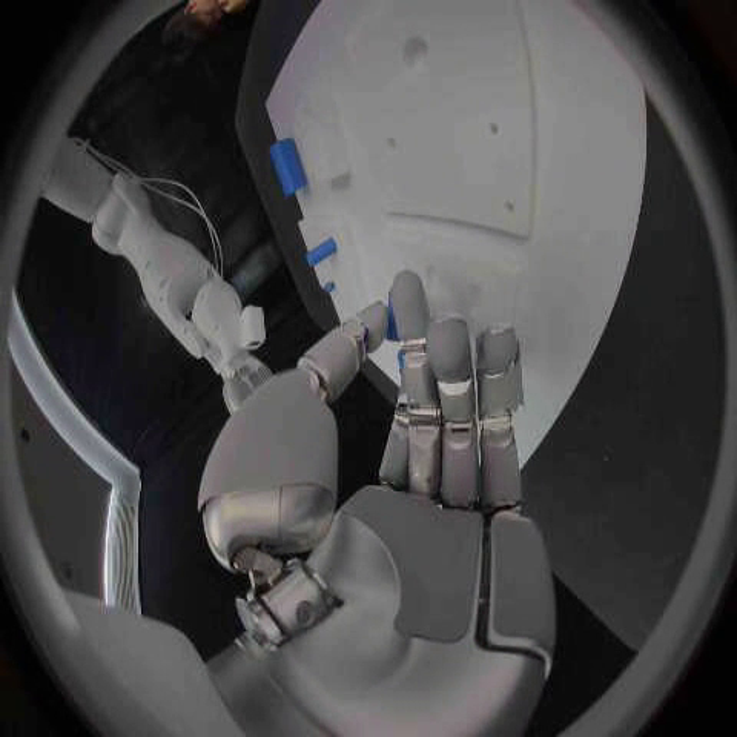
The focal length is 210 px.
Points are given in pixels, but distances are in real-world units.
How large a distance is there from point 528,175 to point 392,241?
0.120 metres

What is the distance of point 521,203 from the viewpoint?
0.072 metres

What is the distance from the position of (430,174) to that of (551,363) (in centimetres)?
11.9

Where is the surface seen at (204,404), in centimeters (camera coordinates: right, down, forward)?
(-115.5, 18.8, 116.1)

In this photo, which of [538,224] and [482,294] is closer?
[538,224]

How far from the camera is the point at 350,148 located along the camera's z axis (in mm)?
139

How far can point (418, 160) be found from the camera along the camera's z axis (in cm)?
10.2

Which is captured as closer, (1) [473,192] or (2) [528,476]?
(1) [473,192]

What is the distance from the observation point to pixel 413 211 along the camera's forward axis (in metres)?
0.127

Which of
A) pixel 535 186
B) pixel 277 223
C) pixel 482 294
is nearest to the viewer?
pixel 535 186

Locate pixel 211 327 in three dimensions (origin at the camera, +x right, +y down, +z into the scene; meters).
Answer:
(-0.241, -0.051, 0.255)

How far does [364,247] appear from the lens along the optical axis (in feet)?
0.684

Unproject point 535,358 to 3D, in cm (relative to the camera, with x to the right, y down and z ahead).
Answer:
(10.7, -0.6, 11.3)

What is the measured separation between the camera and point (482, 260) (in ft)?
0.347

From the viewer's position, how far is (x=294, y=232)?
0.416m

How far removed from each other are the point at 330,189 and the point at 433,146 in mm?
150

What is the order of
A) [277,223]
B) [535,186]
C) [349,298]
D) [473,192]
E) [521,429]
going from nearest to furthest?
1. [535,186]
2. [473,192]
3. [521,429]
4. [349,298]
5. [277,223]

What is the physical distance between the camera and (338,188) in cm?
18.7

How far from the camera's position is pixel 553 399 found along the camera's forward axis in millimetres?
112

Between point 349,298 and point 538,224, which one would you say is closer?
point 538,224

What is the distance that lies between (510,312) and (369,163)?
136mm

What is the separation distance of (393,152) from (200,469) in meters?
1.358

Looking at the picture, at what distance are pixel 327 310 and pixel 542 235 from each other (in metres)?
0.475
